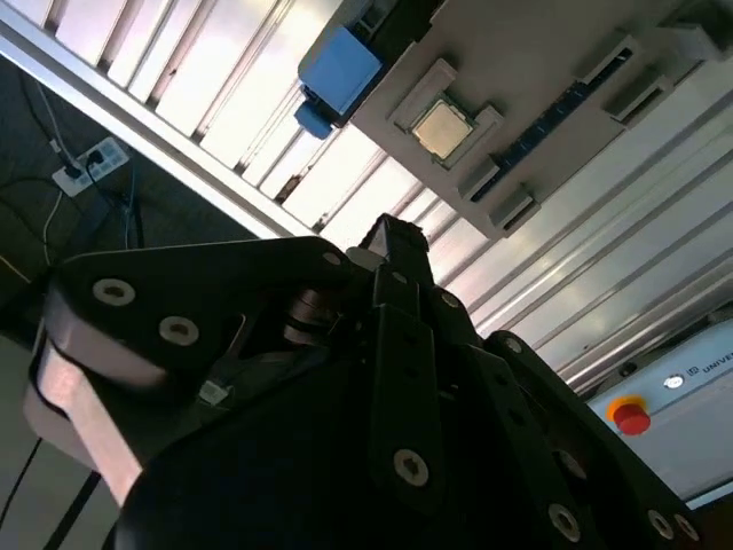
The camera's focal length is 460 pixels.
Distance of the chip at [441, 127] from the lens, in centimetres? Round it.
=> 32
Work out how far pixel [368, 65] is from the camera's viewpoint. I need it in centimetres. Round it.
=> 18
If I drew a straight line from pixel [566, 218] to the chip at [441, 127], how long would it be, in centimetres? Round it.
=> 14
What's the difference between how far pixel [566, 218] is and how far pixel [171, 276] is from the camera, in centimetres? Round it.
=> 29
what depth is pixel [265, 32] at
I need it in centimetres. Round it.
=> 32
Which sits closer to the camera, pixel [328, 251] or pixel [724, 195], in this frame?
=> pixel [328, 251]
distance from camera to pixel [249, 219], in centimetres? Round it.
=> 39
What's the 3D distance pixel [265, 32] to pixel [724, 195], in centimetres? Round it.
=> 38
